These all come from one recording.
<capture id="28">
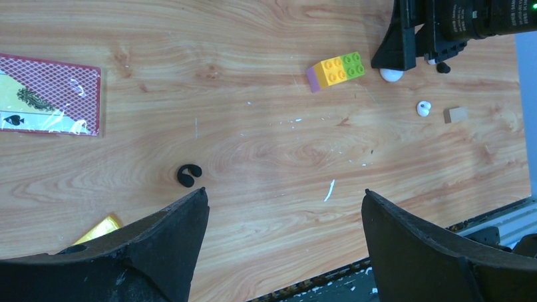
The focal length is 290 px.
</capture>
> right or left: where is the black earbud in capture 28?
left
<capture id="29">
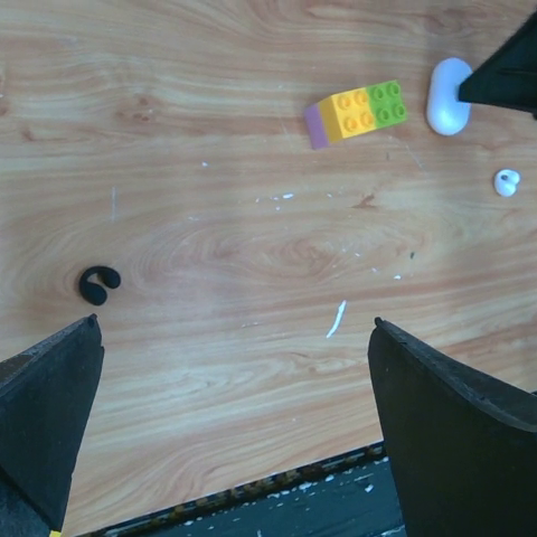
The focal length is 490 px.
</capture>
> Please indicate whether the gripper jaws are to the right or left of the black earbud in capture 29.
right
